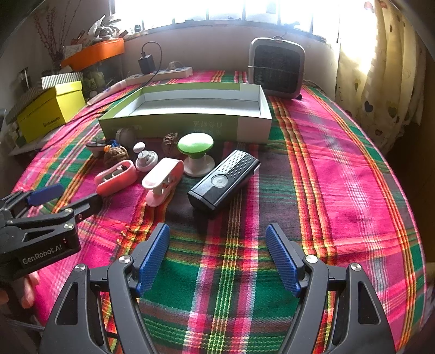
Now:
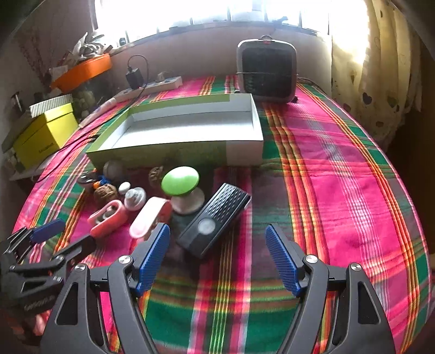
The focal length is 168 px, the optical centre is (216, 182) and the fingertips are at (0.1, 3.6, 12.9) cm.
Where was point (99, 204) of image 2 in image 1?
[108, 166]
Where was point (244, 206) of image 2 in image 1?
[253, 170]
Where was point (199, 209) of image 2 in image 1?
[211, 170]
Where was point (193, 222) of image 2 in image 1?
[205, 178]
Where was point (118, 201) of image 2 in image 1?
[130, 161]
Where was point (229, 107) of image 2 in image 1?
[238, 95]
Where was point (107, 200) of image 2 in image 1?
[118, 160]
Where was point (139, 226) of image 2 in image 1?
[151, 180]
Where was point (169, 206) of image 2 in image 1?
[181, 167]
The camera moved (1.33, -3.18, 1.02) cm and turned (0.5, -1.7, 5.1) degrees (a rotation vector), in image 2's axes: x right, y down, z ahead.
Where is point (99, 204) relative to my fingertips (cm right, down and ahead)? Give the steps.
In image 1: (108, 166)
Lens distortion: too large to triangulate
Depth ≈ 15.0 cm
Right of the camera ≈ -12.8 cm
Down from the camera ≈ 2.4 cm
From the fingertips = (right, down, depth) − fingertips = (-12.8, 2.4, 15.0) − (0.1, 3.6, 12.9) = (-12.9, -1.2, 2.1) cm
If I closed now, would that point be between the fingertips? no
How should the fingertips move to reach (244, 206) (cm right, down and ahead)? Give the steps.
In image 1: (253, 170)
Lens distortion: small
Corrected for the turn = (253, 170) rotated by (-0.5, 1.7, -5.1) degrees = (257, 168)
Disparity in y = 168 − 206 = -38 px
Pixels from centre = 168 − 182 = -14 px
Depth = (focal length × move down − pixels from centre × move ahead) ÷ disparity = (168 × (-3.18) − (-14) × 1.02) ÷ (-38) = (-534.24 − (-14.28)) ÷ (-38) = -519.96 ÷ (-38) = 13.7 cm
Right of the camera = (x − centre x) × depth ÷ focal length = (244 − 216) × 13.7 ÷ 168 = 2.3 cm
Down from the camera = (y − centre y) × depth ÷ focal length = (206 − 182) × 13.7 ÷ 168 = 2.0 cm
From the fingertips = (right, down, depth) − fingertips = (2.3, 2.0, 13.7) − (0.1, 3.6, 12.9) = (2.2, -1.6, 0.8) cm
If I closed now, would that point be between the fingertips? maybe
